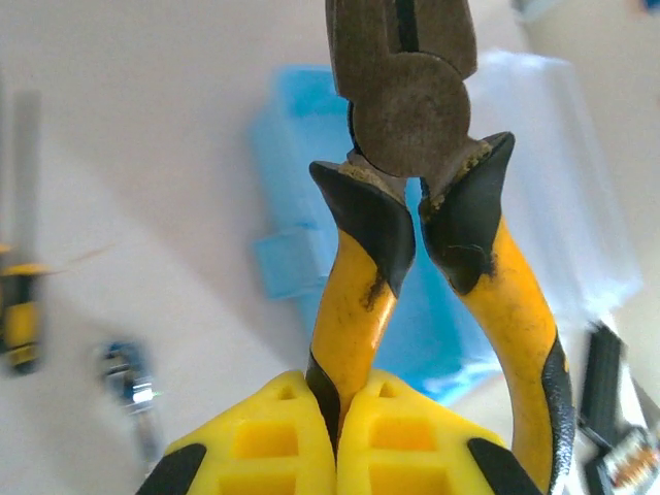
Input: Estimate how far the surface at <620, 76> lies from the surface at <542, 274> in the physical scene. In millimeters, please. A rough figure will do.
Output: 347
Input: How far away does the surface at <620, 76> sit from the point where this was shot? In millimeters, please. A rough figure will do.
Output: 613
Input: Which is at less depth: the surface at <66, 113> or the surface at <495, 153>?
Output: surface at <495, 153>
